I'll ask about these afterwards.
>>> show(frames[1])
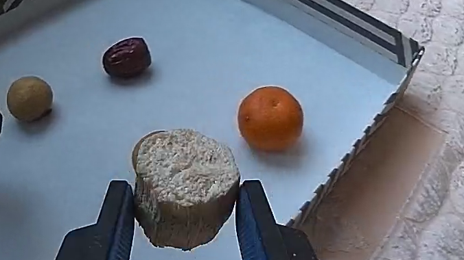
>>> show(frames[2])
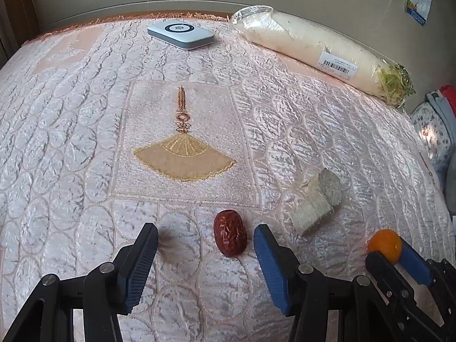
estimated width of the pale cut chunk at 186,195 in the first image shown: 2.8 cm
